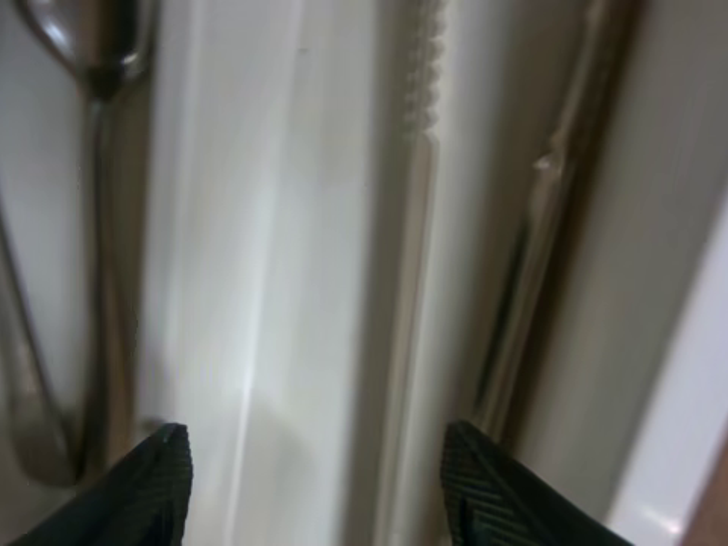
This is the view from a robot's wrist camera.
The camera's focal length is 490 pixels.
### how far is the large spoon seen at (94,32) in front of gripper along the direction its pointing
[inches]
2.6 in

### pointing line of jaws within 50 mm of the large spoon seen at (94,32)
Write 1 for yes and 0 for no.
0

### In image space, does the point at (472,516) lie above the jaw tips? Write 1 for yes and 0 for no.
0

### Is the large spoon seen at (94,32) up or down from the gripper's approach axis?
up

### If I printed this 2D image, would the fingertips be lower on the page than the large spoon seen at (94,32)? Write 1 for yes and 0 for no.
1

